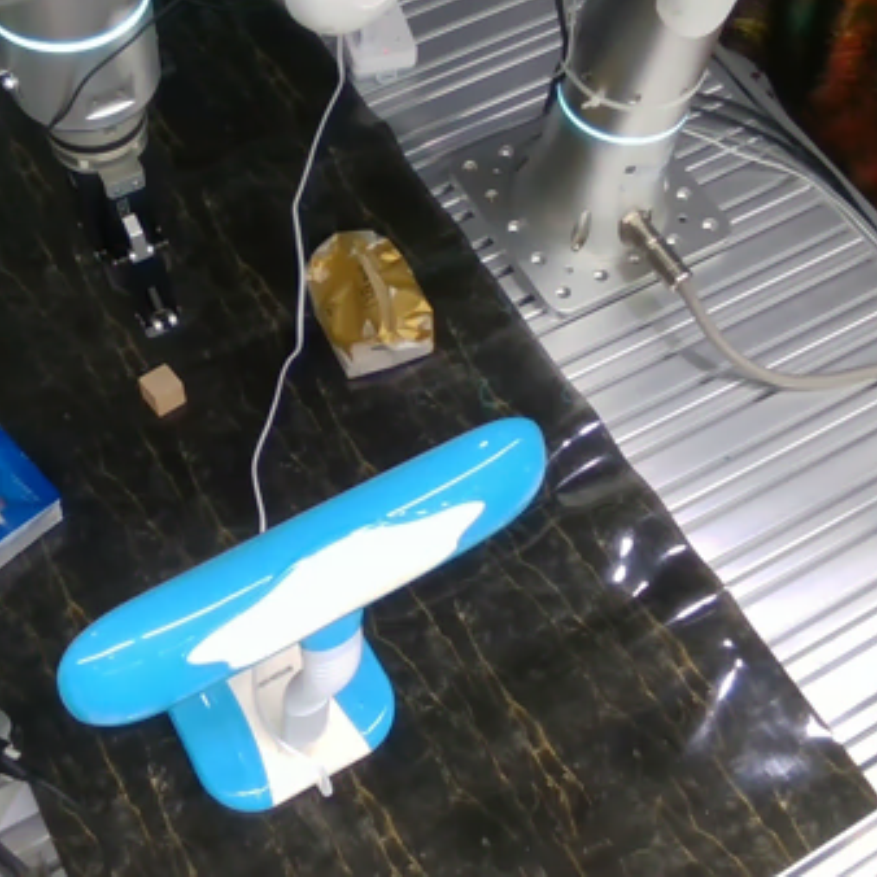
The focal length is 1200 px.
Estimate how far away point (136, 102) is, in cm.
75.9
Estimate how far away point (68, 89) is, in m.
0.725
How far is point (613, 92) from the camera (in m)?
1.048
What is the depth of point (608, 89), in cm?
104.9
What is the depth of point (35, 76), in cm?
72.1
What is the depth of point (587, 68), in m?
1.052
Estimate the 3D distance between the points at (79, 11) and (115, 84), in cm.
6.5
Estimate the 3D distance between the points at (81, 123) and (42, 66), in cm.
4.6
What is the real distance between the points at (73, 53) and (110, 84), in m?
0.036
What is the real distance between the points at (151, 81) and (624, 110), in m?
0.482
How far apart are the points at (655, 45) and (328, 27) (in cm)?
43.4
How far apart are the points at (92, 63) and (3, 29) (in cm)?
5.3
